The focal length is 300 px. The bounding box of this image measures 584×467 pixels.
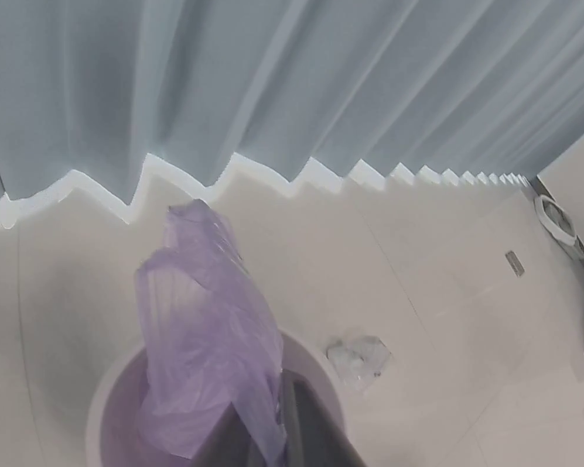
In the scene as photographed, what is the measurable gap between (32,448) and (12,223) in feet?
1.207

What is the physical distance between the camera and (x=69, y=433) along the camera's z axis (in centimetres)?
30.6

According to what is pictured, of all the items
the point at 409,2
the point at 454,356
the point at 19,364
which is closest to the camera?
the point at 19,364

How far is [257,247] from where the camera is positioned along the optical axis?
0.628 m

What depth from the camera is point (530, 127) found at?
1.200 meters

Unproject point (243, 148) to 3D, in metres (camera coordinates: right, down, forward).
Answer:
(-0.113, -0.202, 0.700)

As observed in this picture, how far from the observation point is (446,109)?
2.456 ft

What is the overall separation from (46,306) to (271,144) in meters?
0.548

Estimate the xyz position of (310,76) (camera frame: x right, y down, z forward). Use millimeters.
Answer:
(38, -299, 536)

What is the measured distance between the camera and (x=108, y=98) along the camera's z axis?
0.353 metres

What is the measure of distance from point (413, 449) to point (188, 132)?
0.775 m

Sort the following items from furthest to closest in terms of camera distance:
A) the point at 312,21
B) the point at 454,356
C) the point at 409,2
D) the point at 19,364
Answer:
the point at 454,356 → the point at 312,21 → the point at 409,2 → the point at 19,364

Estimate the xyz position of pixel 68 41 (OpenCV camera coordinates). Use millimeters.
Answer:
(-298, -260, 298)

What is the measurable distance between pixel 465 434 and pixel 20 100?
106.5cm

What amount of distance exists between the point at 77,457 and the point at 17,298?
0.254 metres

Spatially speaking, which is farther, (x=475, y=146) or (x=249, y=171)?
(x=475, y=146)

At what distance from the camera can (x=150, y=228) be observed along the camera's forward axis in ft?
1.764

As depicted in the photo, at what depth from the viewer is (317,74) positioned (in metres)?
0.529

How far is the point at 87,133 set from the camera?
1.363 feet

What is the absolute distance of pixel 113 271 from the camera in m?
0.460

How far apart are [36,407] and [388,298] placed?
0.722 metres

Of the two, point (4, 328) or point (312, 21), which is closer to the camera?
point (4, 328)

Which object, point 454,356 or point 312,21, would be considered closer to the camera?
point 312,21
